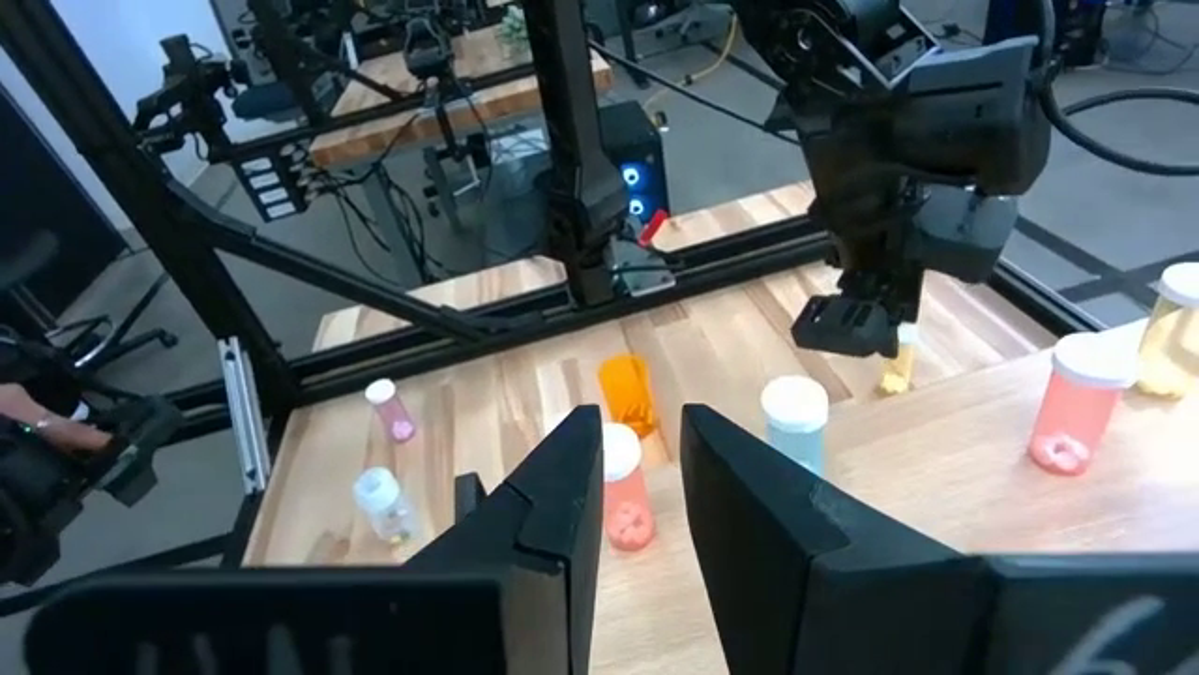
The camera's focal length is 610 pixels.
> Would moving the gripper rightward in the image take it from the yellow bottle located at <1171, 330> toward the white cap located at <793, 394>?
No
> To put a marker next to the pink bottle located at <1093, 375> on the side farthest from the white cap located at <793, 394>, should it go on the right or left of the pink bottle located at <1093, 375> in the photo?
Right
> Because of the yellow bottle located at <1171, 330>, which side of the frame is the risky lane, left or right?
Right
